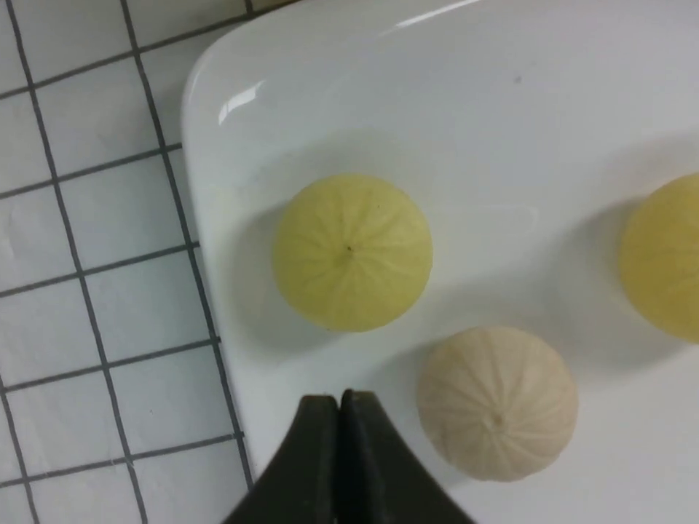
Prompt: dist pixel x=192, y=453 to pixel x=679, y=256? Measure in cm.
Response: 18.9 cm

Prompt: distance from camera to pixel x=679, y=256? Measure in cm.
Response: 20.0 cm

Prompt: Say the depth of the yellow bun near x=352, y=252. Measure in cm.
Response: 20.5 cm

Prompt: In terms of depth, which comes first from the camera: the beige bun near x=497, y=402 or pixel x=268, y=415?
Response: the beige bun near x=497, y=402

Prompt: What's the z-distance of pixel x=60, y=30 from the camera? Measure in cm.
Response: 26.1 cm

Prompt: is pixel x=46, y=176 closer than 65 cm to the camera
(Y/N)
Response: Y

